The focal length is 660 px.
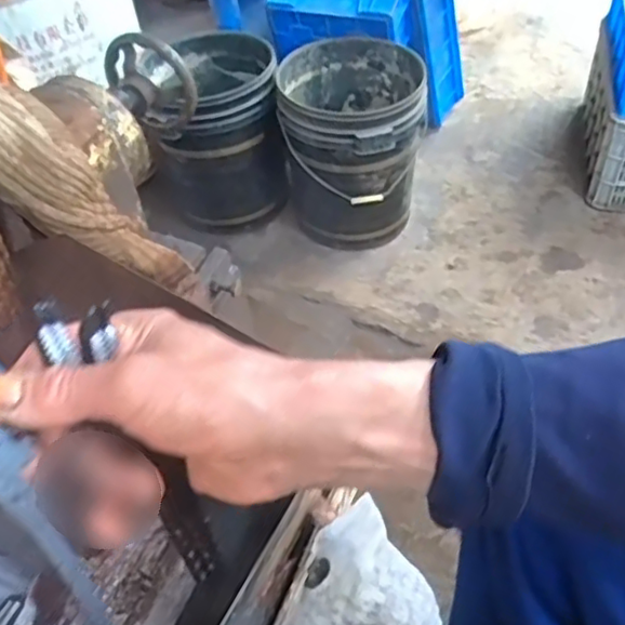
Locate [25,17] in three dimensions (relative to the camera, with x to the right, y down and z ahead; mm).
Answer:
(-669, -687, 1545)

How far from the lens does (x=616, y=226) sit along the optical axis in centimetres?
177.5

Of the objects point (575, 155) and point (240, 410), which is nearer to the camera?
point (240, 410)

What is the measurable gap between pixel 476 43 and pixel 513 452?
266.8 centimetres

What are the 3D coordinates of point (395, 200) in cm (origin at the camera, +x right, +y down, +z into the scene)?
(22.0, -29.7, 176.1)

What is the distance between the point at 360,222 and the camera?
182.7cm

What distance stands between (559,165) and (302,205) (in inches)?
32.51

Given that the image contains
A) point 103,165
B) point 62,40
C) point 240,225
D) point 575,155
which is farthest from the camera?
point 575,155

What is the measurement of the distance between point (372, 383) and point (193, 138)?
149.7 centimetres

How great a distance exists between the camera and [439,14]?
1.895 meters

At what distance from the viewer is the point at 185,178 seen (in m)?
1.805

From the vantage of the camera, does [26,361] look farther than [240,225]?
No

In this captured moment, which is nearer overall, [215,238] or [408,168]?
[408,168]

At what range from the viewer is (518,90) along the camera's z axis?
7.761 feet

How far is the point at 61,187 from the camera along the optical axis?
1.631 ft

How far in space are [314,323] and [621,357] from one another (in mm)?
1355

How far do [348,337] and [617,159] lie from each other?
870 millimetres

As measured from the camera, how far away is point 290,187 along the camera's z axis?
71.93 inches

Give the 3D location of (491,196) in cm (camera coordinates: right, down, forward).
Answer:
(52.6, -34.2, 194.8)

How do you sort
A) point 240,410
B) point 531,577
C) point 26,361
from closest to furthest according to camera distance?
point 240,410 < point 26,361 < point 531,577

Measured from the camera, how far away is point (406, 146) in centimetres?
162.6

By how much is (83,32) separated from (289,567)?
1578 mm

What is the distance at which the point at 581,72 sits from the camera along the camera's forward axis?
2.374 metres
